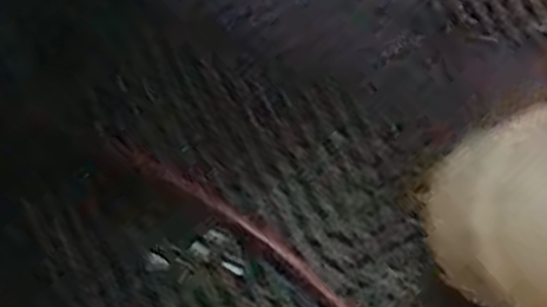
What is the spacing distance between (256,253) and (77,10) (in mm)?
191

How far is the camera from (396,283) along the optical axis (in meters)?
0.564

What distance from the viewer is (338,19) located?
0.607 metres

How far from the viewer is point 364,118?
597mm

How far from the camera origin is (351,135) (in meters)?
0.596

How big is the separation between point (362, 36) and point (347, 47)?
13 millimetres

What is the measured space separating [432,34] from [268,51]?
110 mm

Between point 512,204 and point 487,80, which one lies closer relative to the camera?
point 512,204

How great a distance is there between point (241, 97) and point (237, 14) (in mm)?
55

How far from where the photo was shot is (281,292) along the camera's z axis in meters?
0.562

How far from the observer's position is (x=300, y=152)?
0.594 m

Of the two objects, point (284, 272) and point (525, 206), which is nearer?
point (525, 206)

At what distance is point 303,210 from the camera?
0.582m

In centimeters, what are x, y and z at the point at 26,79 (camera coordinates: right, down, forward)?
(-15.3, -4.6, 57.8)

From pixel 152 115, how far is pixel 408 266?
0.628 ft

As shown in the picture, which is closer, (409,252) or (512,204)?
(512,204)

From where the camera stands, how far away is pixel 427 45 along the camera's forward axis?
1.960 ft

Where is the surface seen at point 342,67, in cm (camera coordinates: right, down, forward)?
(4.6, -5.7, 60.3)

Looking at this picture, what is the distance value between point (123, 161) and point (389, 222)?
6.89 inches

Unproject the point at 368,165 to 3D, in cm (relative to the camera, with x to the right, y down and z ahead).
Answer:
(6.3, 0.8, 59.0)

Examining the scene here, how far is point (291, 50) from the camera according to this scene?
0.606 meters
